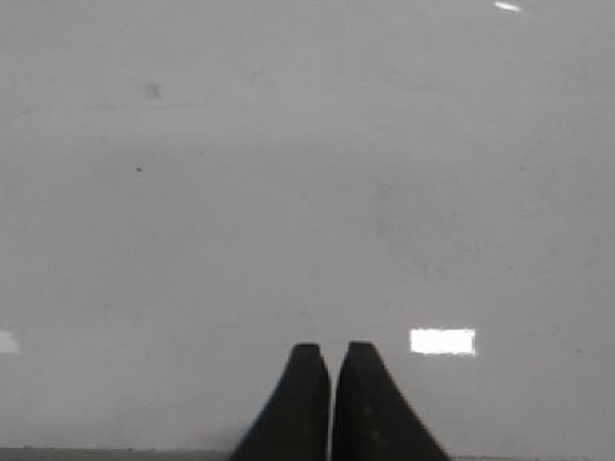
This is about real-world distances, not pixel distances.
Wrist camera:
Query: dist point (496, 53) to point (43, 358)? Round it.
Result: roughly 5 inches
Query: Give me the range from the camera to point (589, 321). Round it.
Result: roughly 6 inches
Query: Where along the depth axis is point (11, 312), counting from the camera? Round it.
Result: roughly 6 inches
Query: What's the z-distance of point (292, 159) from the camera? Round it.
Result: roughly 6 inches
